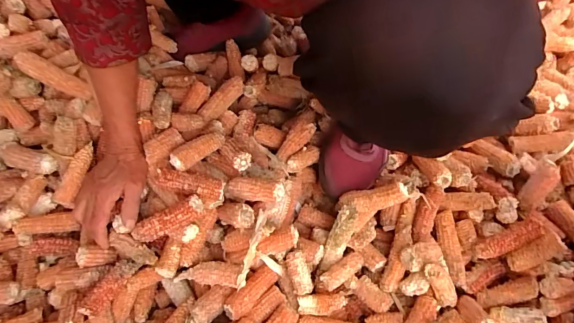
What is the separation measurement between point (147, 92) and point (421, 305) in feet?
1.632

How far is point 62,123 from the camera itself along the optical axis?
50.1 centimetres

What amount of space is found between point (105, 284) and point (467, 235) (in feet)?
1.722

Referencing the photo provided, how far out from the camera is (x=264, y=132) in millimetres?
589

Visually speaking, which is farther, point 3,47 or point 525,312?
point 3,47

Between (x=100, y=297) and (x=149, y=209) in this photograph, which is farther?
(x=149, y=209)

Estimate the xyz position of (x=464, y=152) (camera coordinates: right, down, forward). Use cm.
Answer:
(29.5, -1.5, 62.3)

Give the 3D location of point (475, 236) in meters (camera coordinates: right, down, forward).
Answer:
(0.285, 0.113, 0.568)

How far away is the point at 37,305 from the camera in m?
0.498

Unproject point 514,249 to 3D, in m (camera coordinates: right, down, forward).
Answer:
(0.325, 0.126, 0.538)

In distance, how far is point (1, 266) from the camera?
19.85 inches

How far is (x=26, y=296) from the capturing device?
0.505 metres

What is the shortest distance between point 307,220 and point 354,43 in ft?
1.257

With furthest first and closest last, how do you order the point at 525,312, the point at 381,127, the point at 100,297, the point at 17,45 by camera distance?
the point at 17,45
the point at 525,312
the point at 100,297
the point at 381,127

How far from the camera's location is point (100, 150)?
21.79 inches

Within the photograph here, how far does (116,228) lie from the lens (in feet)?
1.630

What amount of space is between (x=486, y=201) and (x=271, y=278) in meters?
0.337

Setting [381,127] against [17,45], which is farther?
[17,45]

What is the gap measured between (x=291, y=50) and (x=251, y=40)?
0.083 m

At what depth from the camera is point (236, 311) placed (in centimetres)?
47.0

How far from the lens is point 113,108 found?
478 millimetres

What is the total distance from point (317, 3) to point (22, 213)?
1.762ft

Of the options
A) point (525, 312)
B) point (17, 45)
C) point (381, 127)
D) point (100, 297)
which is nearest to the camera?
point (381, 127)
